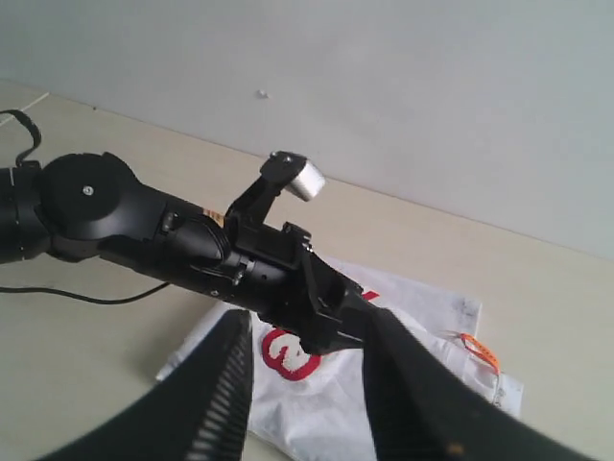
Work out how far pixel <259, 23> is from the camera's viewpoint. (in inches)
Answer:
around 24.7 in
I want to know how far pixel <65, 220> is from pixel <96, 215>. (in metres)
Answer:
around 0.018 m
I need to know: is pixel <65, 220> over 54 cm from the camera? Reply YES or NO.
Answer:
NO
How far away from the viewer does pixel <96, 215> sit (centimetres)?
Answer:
around 30.5 cm
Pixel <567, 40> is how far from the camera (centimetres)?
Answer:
around 46.2 cm
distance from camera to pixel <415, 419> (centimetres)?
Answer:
around 7.4 cm
